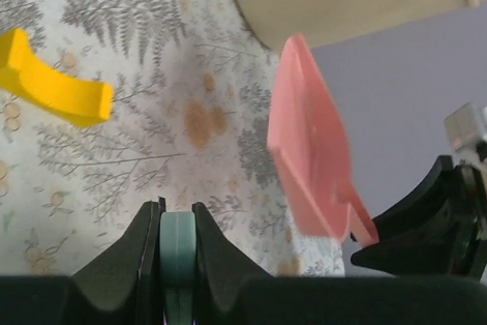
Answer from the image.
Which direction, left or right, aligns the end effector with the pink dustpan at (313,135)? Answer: Right.
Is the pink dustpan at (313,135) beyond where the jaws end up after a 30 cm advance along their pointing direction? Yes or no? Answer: No.
